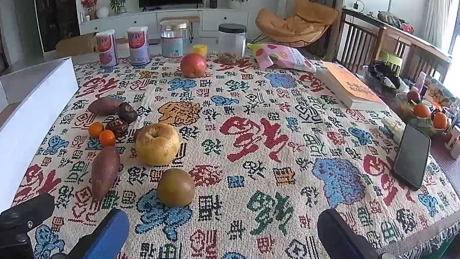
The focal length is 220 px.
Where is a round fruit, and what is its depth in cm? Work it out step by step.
Location: (175, 190)
Edges: (175, 168), (175, 206)
Size in pixels = 206 − 168 = 38 px
Physical size ≈ 4.6 cm
Distance = focal length × physical size / size in pixels = 220 × 4.6 / 38 = 26.6 cm
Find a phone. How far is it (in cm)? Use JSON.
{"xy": [409, 167], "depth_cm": 32.0}
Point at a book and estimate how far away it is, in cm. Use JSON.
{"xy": [352, 92], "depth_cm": 49.5}
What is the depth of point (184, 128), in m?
0.41
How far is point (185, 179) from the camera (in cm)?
26.5
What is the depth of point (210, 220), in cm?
26.7
